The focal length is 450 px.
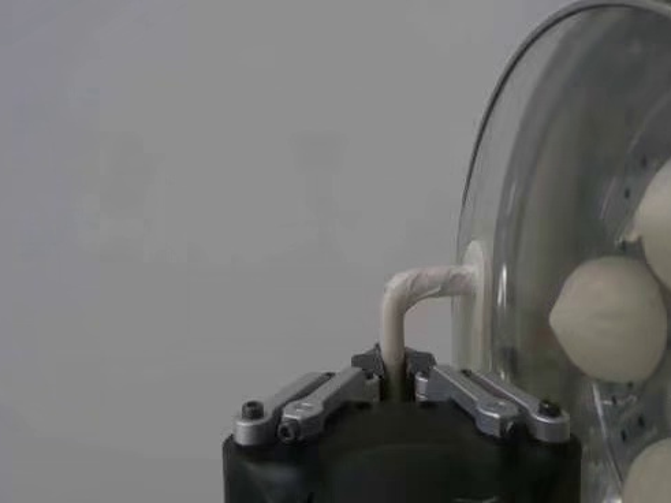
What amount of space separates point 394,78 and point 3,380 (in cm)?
56.6

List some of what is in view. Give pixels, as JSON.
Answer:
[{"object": "cover", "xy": [526, 205]}, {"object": "handle", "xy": [394, 310]}]

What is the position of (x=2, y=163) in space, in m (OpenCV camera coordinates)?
(-0.369, -0.098, 0.520)

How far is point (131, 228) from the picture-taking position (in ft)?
1.72

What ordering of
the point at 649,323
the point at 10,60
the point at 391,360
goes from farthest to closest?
1. the point at 10,60
2. the point at 649,323
3. the point at 391,360

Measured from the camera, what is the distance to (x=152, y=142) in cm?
52.3

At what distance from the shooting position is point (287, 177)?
20.77 inches

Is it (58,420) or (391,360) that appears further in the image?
(58,420)

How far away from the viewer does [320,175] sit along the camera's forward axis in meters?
0.53

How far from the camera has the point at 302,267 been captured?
53.0 cm

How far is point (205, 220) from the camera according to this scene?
0.53m

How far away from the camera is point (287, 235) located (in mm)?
529

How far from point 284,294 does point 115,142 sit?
0.26m

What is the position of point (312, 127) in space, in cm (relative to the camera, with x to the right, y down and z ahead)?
(-2.6, -14.4, 52.7)

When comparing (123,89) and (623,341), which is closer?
(623,341)

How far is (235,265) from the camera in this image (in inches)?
20.80

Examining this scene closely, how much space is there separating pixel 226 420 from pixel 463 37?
1.746 feet

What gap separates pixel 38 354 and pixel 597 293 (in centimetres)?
56.9
